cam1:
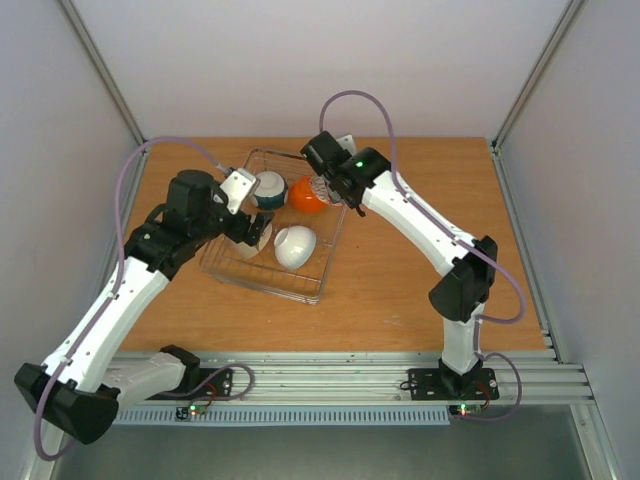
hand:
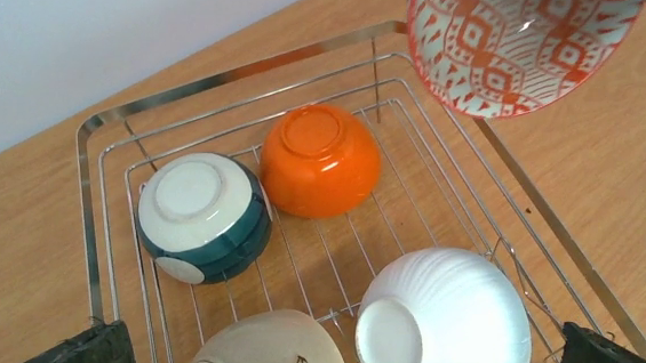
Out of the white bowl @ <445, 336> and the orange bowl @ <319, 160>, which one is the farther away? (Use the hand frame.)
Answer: orange bowl
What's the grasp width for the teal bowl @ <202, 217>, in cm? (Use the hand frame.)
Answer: 10.6
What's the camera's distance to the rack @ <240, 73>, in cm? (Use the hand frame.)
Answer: 39.6
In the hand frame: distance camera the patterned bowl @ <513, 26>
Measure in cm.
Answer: 24.8
